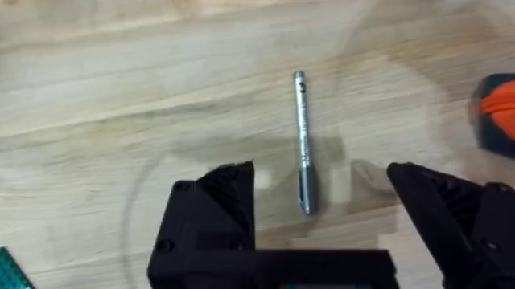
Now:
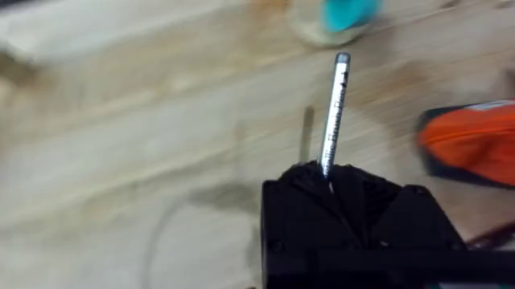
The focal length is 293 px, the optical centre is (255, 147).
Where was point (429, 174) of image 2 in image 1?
[480, 147]
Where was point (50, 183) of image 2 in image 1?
[55, 101]
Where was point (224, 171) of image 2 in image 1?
[251, 113]
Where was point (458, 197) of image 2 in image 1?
[506, 175]
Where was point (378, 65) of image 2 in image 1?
[444, 15]
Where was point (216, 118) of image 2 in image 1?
[249, 52]
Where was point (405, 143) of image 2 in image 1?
[459, 109]
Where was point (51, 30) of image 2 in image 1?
out of view
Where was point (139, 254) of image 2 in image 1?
[149, 190]
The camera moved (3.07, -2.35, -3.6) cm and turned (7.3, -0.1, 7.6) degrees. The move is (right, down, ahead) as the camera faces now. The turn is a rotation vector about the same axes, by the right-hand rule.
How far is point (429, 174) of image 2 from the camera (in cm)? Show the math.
Match in image 1: (480, 147)
Lens distortion: small
Without the rotation = (480, 147) rotated by (-7.3, 0.1, -7.6) degrees = (482, 154)
Disparity in x = 482 - 429 = 53 px
Pixels from centre = 482 - 255 = 227 px
Depth = (focal length · move right - pixels from centre · move ahead) / disparity = (293 · 3.07 - 227 · (-3.6)) / 53 = (899.51 - (-817.2)) / 53 = 1716.71 / 53 = 32.4 cm
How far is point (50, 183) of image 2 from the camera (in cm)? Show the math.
Match in image 1: (55, 101)
Lens distortion: small
Without the rotation = (55, 101) rotated by (-7.3, 0.1, -7.6) degrees = (55, 165)
Disparity in y = 165 - 183 = -18 px
Pixels from centre = 165 - 147 = 18 px
Depth = (focal length · move down - pixels from centre · move ahead) / disparity = (293 · (-2.35) - 18 · (-3.6)) / (-18) = (-688.55 - (-64.8)) / (-18) = -623.75 / (-18) = 34.7 cm
